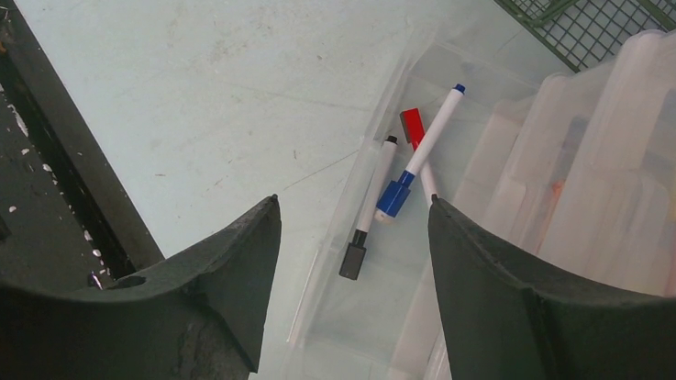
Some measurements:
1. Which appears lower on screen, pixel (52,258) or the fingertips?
In the image, pixel (52,258) appears lower than the fingertips.
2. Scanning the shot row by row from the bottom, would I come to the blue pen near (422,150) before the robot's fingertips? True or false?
False.
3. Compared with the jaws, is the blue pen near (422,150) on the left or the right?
Right, I think.
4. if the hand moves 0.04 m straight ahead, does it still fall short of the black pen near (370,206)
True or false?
True
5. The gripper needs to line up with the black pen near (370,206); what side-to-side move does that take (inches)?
My estimate is 0.4 in to the right.
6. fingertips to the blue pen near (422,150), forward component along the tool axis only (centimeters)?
9.8 cm or so.
